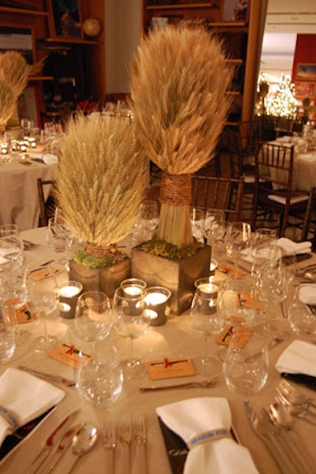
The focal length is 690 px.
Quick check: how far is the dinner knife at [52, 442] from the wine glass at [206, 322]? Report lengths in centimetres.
About 40.2 centimetres.
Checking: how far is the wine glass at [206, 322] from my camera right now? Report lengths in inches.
Its depth is about 55.3 inches.
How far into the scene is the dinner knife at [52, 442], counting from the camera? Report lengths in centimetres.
Approximately 117.1 centimetres.
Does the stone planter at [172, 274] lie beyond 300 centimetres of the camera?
nope
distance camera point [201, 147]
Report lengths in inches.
Roughly 57.1 inches.
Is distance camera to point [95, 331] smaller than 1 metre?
nope
